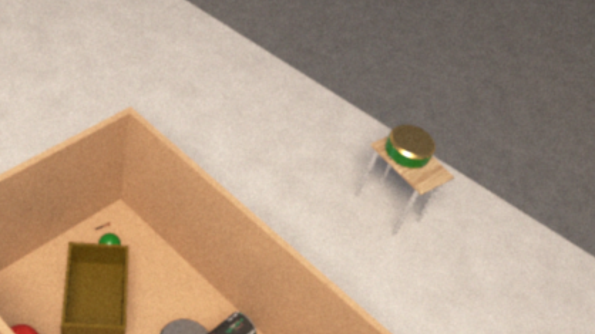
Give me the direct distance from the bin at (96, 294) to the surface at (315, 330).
About 0.36 meters

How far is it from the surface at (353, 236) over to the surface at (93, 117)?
About 0.56 meters

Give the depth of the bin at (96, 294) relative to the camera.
About 1.21 meters

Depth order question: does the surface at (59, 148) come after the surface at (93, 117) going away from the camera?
No

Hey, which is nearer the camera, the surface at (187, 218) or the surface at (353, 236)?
The surface at (187, 218)

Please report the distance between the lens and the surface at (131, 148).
About 1.26 meters

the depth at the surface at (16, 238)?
About 1.18 meters

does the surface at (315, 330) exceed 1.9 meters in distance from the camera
No

